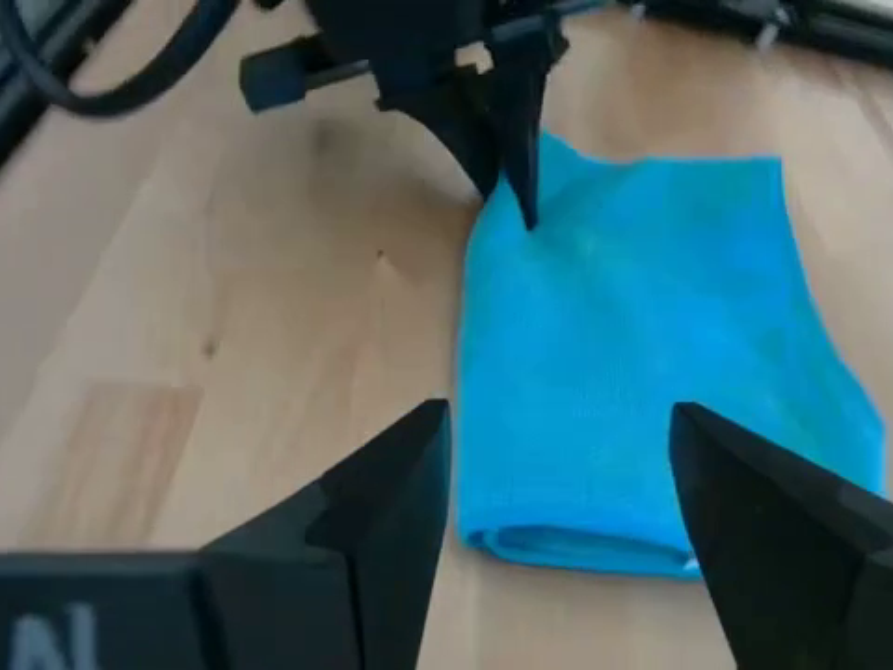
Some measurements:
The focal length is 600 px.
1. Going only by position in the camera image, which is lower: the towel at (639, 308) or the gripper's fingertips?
The gripper's fingertips
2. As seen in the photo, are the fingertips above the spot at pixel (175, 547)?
Yes
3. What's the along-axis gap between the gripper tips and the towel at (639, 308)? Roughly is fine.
0.15m
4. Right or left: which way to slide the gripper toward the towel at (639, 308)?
Right
